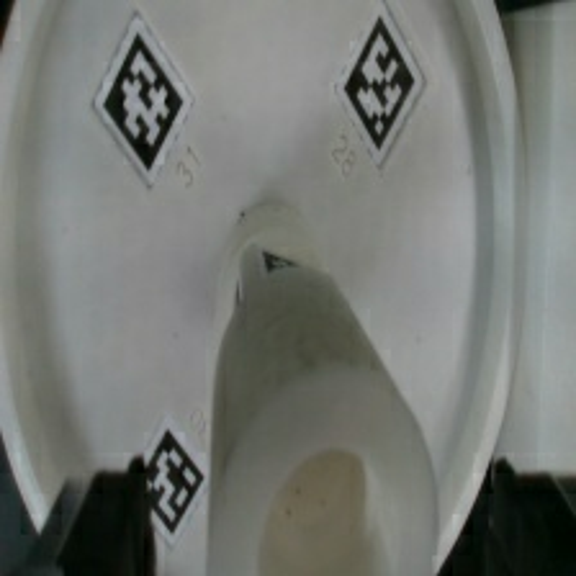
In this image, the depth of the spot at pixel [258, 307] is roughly 93 mm.
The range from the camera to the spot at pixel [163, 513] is 173 mm.
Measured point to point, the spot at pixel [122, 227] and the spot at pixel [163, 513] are 70 mm apart.
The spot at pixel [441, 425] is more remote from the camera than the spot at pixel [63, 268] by 31 mm.
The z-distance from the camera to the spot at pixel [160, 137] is 150 mm.
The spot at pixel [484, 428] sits 176 mm from the camera.
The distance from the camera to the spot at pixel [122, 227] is 153 mm.
